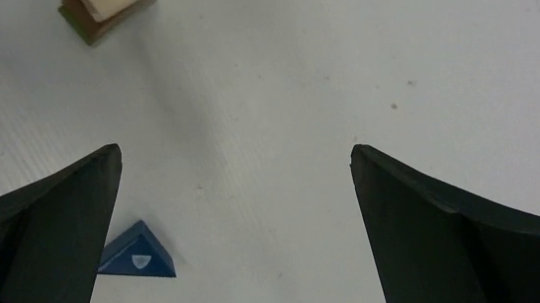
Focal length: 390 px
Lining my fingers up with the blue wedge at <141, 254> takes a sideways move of 2.6 inches left.
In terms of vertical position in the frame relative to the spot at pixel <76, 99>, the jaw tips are further down.
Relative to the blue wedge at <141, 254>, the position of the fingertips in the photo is higher.
